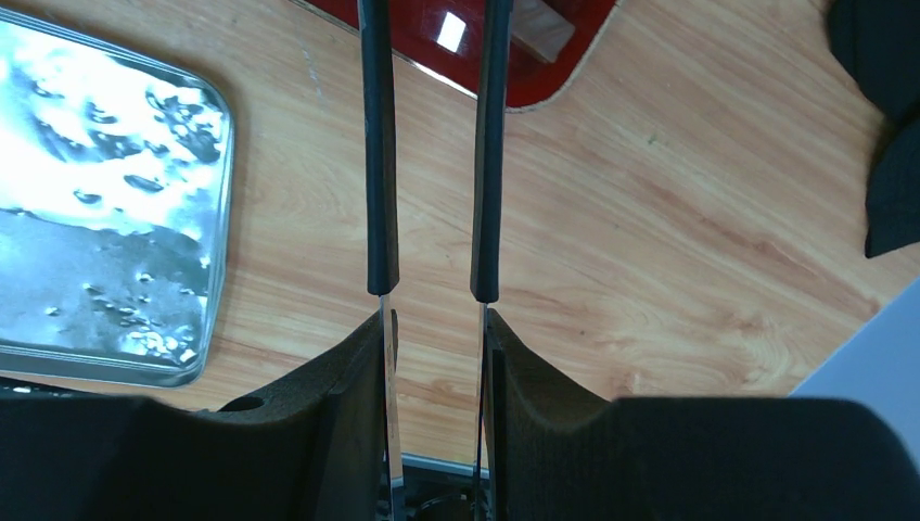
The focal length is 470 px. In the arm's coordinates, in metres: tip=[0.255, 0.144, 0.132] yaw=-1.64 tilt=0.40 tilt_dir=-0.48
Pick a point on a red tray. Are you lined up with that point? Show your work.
Red tray: at (564, 65)
Where the gripper would land: (409, 191)
Gap right in the picture ≈ 0.072 m
Gap up in the picture ≈ 0.063 m
Picture right, in the arm's axes = (cos(yaw), sin(yaw)) = (cos(-1.64), sin(-1.64)) = (-0.069, -0.998)
Picture up, in the arm's axes = (-sin(yaw), cos(yaw)) = (0.998, -0.069)
Move = gap right × picture right + gap up × picture up = 0.072 × (-0.069, -0.998) + 0.063 × (0.998, -0.069) = (0.058, -0.076) m
Target = tip + move = (0.255, 0.144) + (0.058, -0.076) = (0.313, 0.068) m
Length of the move = √(0.058² + (-0.076)²) = 0.096 m
Lined up (within 0.02 m)? 0.096 ≥ 0.02, so no
